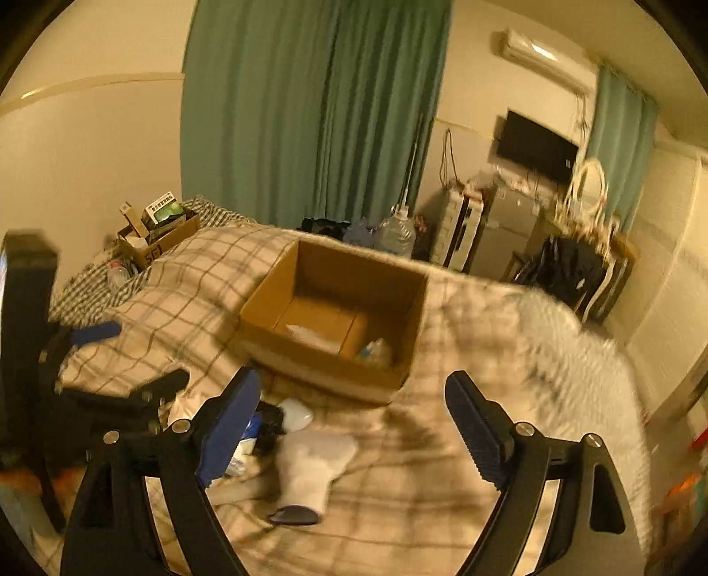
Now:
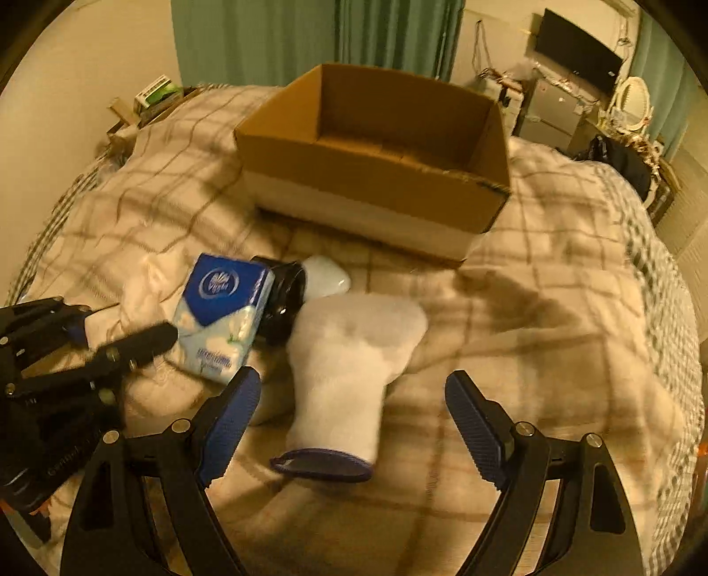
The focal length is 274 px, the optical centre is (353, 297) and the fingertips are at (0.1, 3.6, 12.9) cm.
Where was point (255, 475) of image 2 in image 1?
[257, 524]
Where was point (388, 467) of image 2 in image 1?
[330, 519]
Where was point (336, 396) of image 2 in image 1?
[302, 484]
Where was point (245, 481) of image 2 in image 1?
[250, 528]
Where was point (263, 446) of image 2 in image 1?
[261, 510]
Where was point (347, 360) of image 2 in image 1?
[309, 467]
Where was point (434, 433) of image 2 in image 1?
[354, 504]
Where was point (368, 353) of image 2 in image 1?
[320, 464]
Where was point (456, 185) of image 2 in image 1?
[375, 369]
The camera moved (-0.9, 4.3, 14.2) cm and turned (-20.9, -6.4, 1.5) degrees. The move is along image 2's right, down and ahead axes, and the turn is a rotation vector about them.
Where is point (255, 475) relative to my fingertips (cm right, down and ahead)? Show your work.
In image 1: (257, 524)
Lens distortion: too large to triangulate
Depth by eye: about 12.4 cm
Right of the camera: about -5.6 cm
Down from the camera: about 10.1 cm
From the fingertips = (right, down, depth) - fingertips = (-5.6, 10.1, 12.4) - (0.1, 3.6, 12.9) = (-5.7, 6.5, -0.5) cm
Between the fingers? no
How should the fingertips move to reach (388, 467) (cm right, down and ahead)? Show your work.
In image 1: (330, 519)
Lens distortion: too large to triangulate
Depth by eye: about 11.2 cm
Right of the camera: about 1.6 cm
Down from the camera: about 8.1 cm
From the fingertips = (right, down, depth) - fingertips = (1.6, 8.1, 11.2) - (0.1, 3.6, 12.9) = (1.5, 4.5, -1.7) cm
Between the fingers? no
